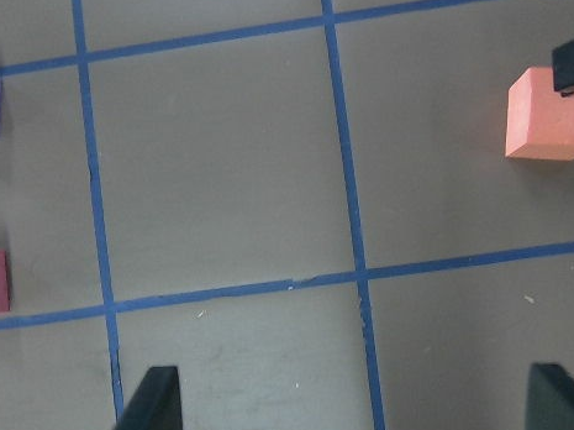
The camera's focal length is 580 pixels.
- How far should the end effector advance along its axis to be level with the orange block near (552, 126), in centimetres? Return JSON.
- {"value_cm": 32.4}
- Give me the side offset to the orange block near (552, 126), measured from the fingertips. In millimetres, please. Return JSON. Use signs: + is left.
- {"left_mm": -173}
